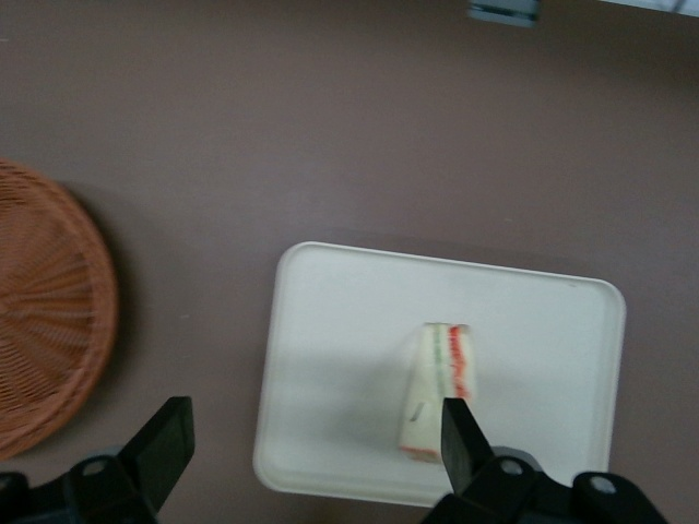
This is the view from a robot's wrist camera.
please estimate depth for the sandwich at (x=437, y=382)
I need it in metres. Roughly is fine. 0.46 metres
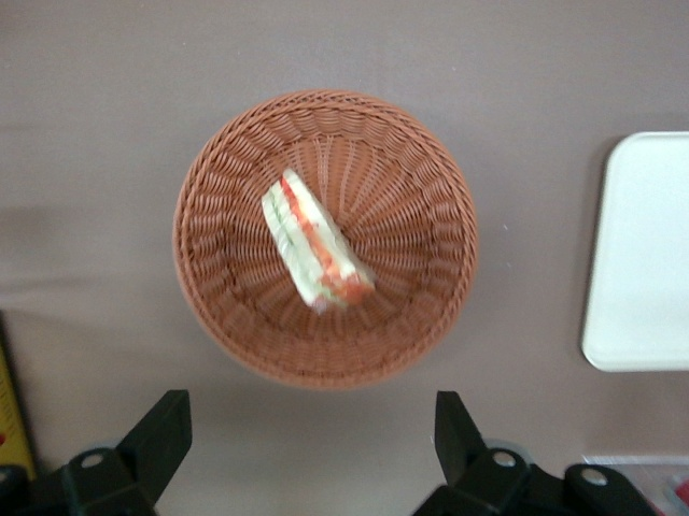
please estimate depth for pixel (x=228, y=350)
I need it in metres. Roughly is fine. 0.43 metres
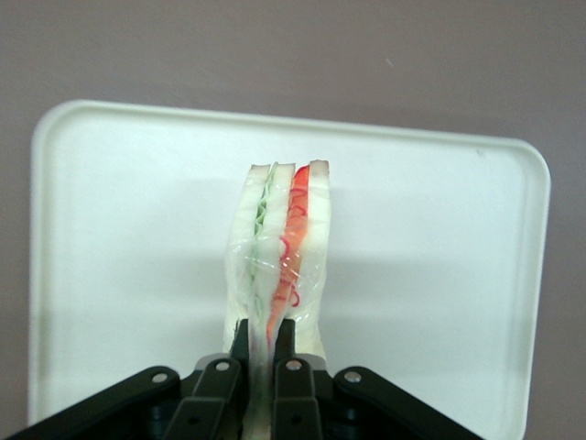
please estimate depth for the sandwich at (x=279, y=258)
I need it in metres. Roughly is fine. 0.14 metres
